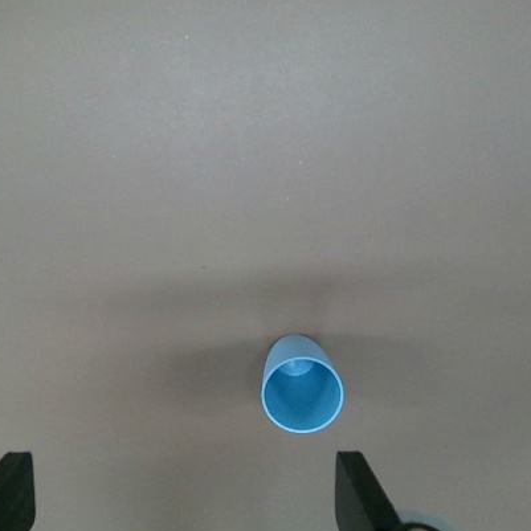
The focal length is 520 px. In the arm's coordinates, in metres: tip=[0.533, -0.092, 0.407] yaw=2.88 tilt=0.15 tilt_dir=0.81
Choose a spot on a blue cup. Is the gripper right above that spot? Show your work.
Blue cup: at (301, 383)
Spot straight below the gripper: (236, 242)
Gap right in the image ≈ 0.072 m
Gap up in the image ≈ -0.159 m
Image right, in the arm's axes = (cos(yaw), sin(yaw)) = (cos(2.88), sin(2.88)) = (-0.966, 0.259)
Image up, in the arm's axes = (-sin(yaw), cos(yaw)) = (-0.259, -0.966)
Move = gap right * image right + gap up * image up = 0.072 * (-0.966, 0.259) + (-0.159) * (-0.259, -0.966) = (-0.028, 0.172) m
Target = tip + move = (0.533, -0.092) + (-0.028, 0.172) = (0.505, 0.080) m
Length of the move = sqrt((-0.028)^2 + 0.172^2) = 0.174 m
Lined up (within 0.02 m)? 0.174 >= 0.02, so no
